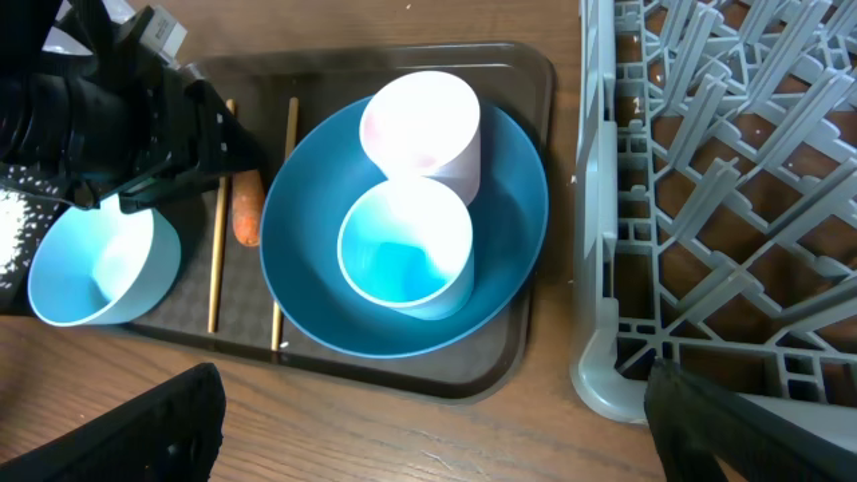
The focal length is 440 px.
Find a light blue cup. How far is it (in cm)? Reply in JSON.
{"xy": [109, 255], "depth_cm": 39.6}
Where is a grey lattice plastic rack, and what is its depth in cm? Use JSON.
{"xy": [694, 131], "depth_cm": 26.2}
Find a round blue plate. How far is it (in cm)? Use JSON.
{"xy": [328, 173], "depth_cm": 34.6}
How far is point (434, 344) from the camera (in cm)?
25.1
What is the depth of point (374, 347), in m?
0.267
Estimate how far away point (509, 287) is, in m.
0.264
